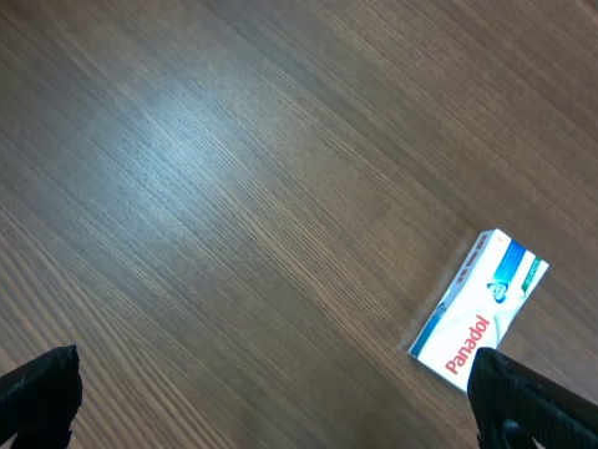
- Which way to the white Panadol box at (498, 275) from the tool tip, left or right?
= right
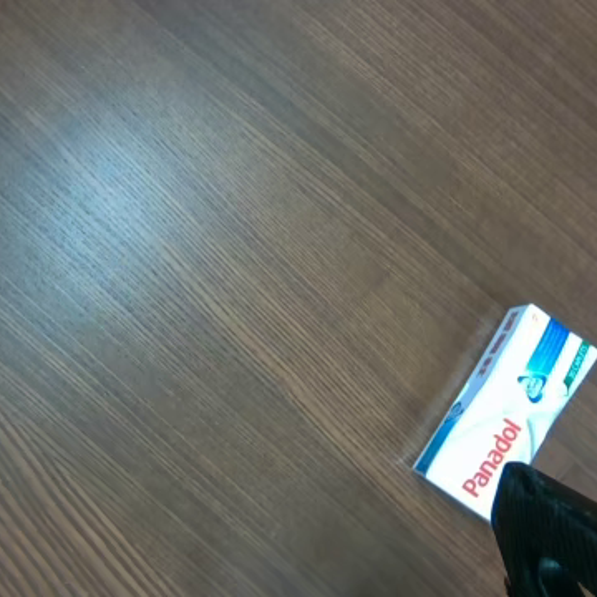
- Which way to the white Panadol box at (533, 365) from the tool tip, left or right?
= right
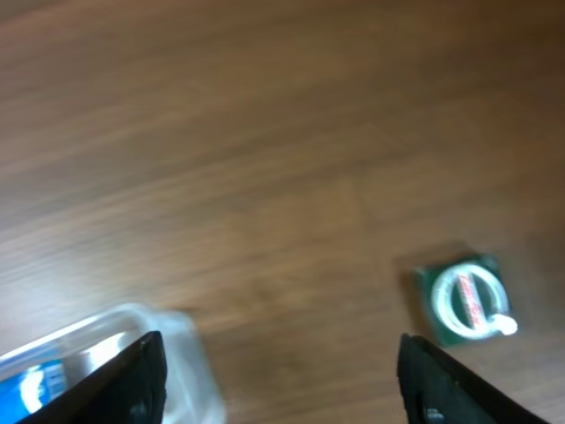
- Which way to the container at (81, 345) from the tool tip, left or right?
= left
